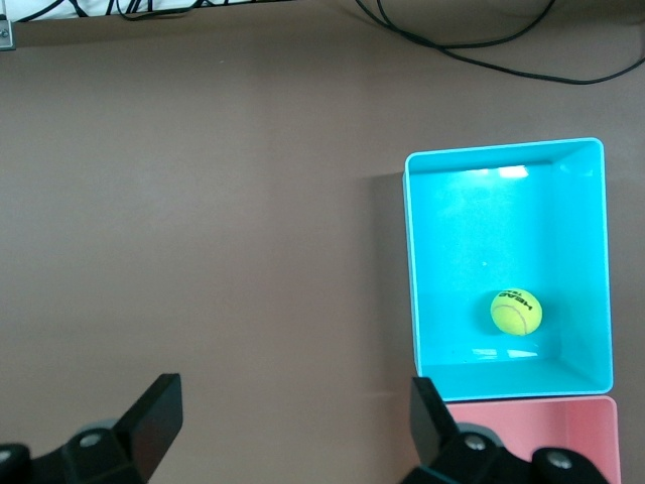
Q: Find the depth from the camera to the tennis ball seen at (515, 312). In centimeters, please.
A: Around 52.9 centimeters
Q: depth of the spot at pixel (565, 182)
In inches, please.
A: Around 21.6 inches
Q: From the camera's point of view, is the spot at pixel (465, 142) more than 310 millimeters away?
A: Yes
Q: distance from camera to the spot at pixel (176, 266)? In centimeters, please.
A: Around 61.9 centimeters
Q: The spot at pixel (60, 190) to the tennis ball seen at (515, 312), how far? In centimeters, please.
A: Around 71.8 centimeters
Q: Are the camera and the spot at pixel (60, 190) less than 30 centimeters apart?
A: No
